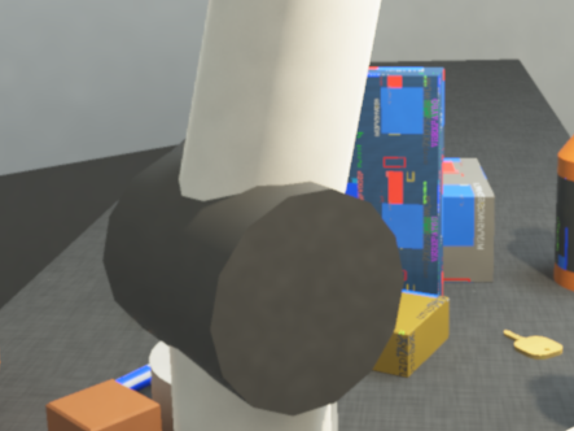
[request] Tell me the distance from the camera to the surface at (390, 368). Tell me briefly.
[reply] Approximately 674 mm.
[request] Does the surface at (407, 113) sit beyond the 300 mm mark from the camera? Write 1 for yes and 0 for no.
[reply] 1
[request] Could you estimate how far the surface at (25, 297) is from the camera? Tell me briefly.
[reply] That's 827 mm.
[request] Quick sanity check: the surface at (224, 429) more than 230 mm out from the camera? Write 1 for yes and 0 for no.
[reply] 1
